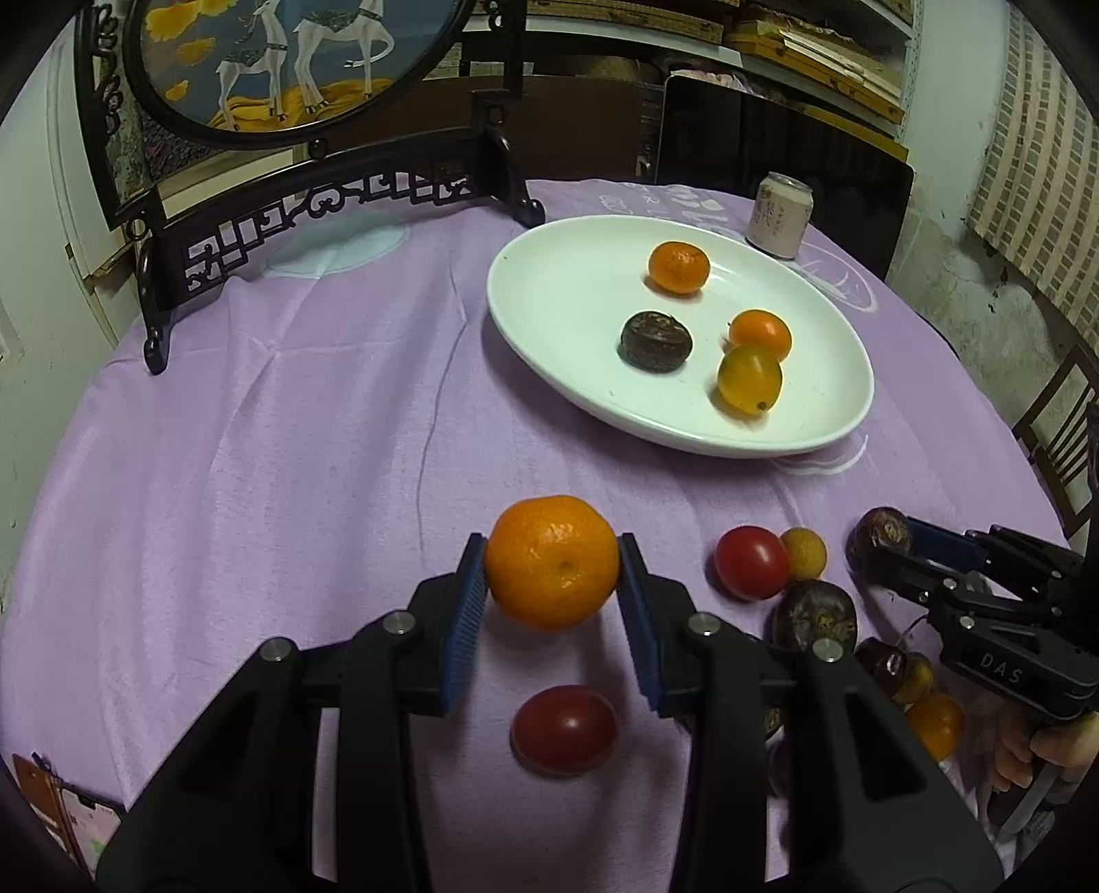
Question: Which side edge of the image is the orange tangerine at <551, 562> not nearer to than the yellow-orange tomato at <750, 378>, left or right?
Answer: Right.

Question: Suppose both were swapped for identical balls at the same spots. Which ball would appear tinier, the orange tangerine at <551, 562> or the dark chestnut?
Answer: The dark chestnut.

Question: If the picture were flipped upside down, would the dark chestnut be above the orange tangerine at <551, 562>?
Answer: No.

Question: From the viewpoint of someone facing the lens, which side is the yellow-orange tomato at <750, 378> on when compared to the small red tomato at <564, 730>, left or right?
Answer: Left.

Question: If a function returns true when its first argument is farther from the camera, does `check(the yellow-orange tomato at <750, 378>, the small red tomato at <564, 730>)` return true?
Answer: Yes.

